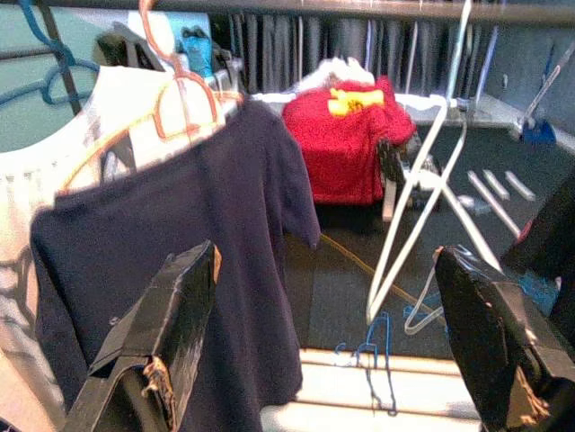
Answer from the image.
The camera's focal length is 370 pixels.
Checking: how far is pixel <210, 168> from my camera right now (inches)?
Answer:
16.7
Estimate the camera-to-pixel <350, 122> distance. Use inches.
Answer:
55.3
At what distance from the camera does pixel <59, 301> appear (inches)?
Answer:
14.6
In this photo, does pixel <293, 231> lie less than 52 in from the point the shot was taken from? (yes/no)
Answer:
yes
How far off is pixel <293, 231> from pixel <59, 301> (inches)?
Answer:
12.1
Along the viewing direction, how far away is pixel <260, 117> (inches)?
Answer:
18.0
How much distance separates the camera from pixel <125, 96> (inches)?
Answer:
15.6
